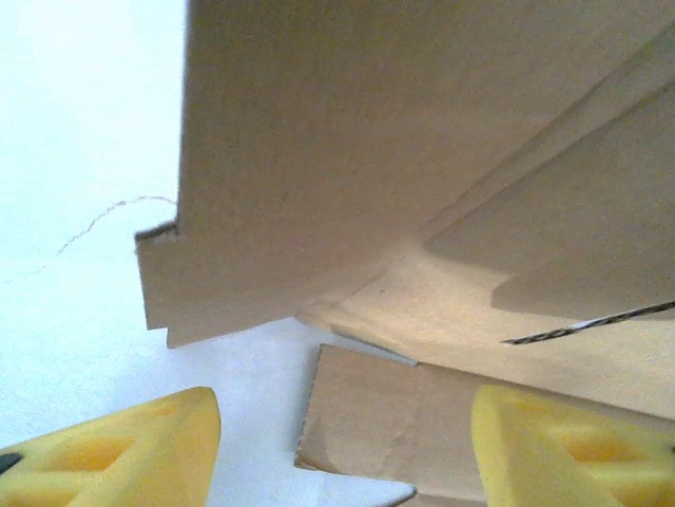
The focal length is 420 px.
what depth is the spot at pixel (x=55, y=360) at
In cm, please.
Roughly 13.3 cm.

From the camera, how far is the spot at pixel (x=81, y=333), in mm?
Roughly 137 mm.

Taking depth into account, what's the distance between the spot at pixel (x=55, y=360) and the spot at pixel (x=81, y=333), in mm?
Roughly 11 mm.

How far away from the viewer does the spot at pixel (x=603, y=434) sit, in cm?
Roughly 7.0 cm.

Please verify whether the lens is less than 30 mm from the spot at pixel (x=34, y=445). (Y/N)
N.

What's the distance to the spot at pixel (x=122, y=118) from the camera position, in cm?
Roughly 16.1 cm.

